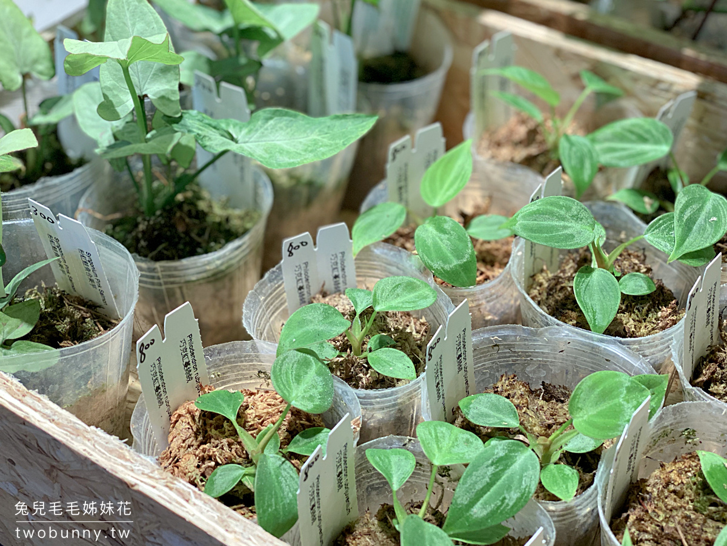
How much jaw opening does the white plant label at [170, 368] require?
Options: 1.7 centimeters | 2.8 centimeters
2.8 centimeters
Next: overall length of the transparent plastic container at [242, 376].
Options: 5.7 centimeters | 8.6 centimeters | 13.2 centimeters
8.6 centimeters
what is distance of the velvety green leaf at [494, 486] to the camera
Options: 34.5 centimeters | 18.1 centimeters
34.5 centimeters
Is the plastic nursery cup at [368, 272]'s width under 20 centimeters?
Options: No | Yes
Yes
